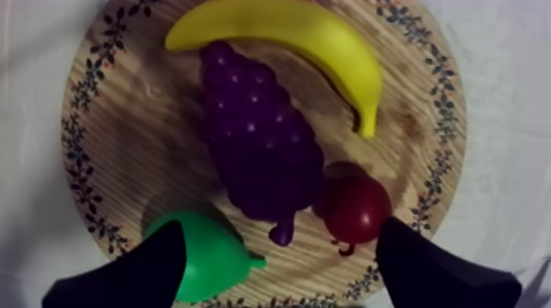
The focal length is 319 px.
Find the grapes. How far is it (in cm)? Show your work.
Location: (258, 147)
Opposite edges: (214, 42), (294, 215)
Apparent span = sqrt((294 - 214)^2 + (215 - 42)^2) = 191 px
True span: about 11.7 cm
Depth = focal length * true span / apparent span = 319 * 11.7 / 191 = 19.5 cm
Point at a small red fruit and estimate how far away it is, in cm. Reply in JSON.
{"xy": [354, 204], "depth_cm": 20.5}
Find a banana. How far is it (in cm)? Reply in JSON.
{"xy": [304, 36], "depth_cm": 17.9}
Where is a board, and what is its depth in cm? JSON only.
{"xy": [155, 123], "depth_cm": 21.9}
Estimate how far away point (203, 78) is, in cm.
18.7
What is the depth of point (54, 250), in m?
0.241
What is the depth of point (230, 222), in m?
0.243
